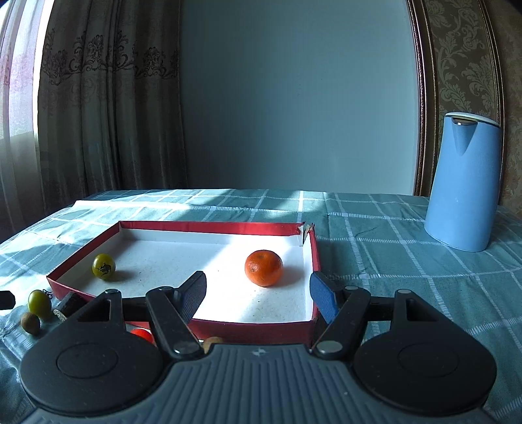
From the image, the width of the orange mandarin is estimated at forty-two millimetres.
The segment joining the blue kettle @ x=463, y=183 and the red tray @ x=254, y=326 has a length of three hundred eighty-two millimetres.
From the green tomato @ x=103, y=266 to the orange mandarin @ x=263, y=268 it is two hundred four millimetres.
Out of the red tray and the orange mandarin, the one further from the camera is the orange mandarin.
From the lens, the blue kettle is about two hundred ninety millimetres away.
